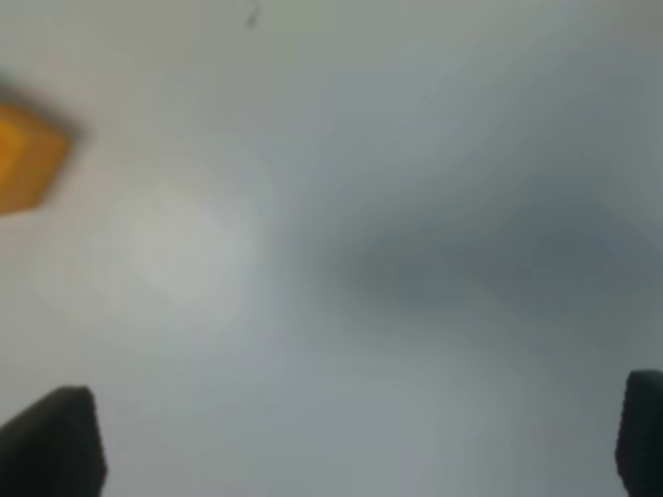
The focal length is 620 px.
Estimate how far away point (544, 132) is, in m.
0.272
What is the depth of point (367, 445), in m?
0.284
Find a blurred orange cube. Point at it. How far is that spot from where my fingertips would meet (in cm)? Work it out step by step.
Where the fingertips would meet: at (353, 412), depth ≈ 12.0 cm
Blurred orange cube: at (26, 155), depth ≈ 25.4 cm
Forward = object depth - fingertip depth = 25.4 - 12.0 = 13.4 cm
Right of the fingertips ≈ -12.7 cm
Down from the fingertips ≈ -7.0 cm
Distance = √(forward² + right² + down²) = √(13.4² + (-12.7)² + (-7.0)²) = 19.7 cm
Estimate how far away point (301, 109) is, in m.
0.272
